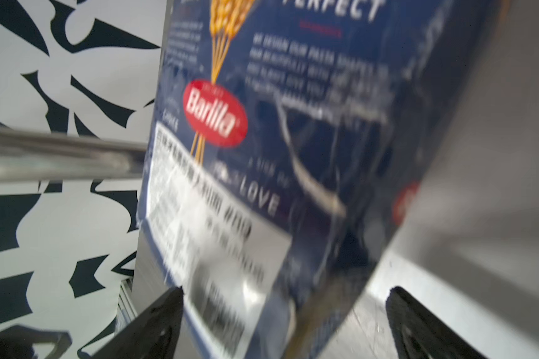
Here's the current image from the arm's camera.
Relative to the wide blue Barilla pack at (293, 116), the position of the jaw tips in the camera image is lower.
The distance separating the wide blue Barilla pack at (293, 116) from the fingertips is 7.5 cm.
